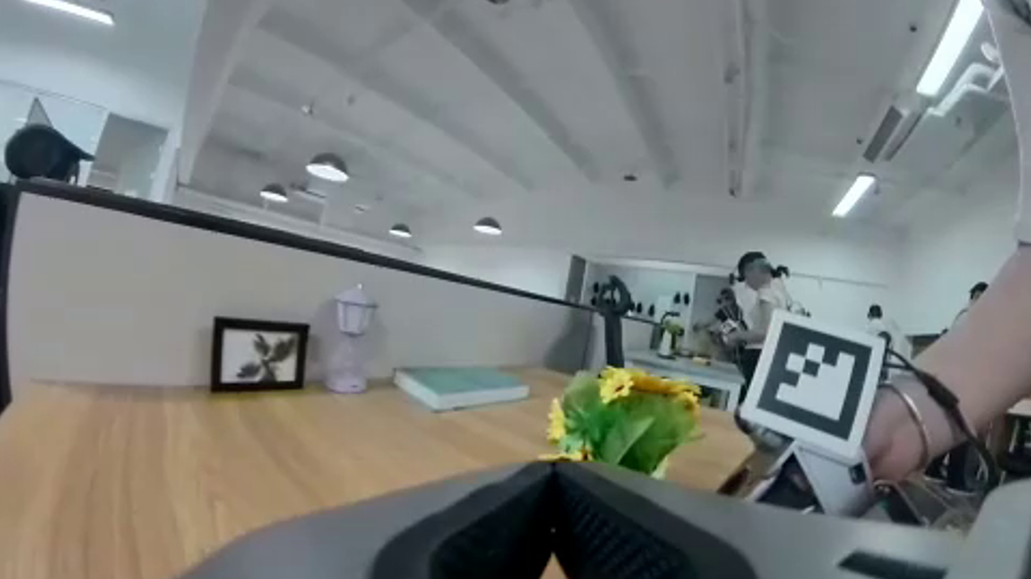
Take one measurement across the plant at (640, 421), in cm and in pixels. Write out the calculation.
Physical span ≈ 13.1 cm
Endpoints: (553, 404), (697, 432)
Span in the image = √((697 − 553)² + (432 − 404)²) = 147 px
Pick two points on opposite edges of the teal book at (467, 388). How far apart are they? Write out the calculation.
Physical span ≈ 26.5 cm
Endpoints: (399, 388), (528, 388)
Span in the image = 528 − 399 = 129 px
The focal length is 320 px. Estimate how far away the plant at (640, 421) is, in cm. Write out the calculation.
Distance from the camera = focal length × physical span ÷ span in the image = 320 × 13.1 ÷ 147 = 28.5 cm
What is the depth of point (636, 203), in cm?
566.6
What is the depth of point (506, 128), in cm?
438.4
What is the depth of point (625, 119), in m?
3.823
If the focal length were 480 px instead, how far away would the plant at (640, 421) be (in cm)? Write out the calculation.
Distance from the camera = focal length × physical span ÷ span in the image = 480 × 13.1 ÷ 147 = 42.8 cm
